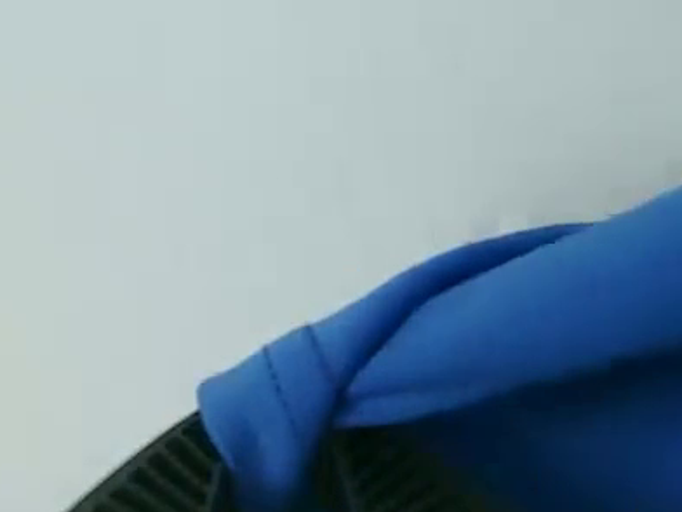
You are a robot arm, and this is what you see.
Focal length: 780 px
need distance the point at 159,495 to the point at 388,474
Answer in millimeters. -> 31 mm
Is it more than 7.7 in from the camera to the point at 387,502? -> no
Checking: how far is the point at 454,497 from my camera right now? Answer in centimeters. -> 10.0 cm
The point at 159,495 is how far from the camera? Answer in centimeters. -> 10.0 cm
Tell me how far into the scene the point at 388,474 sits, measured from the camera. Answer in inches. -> 4.2 in
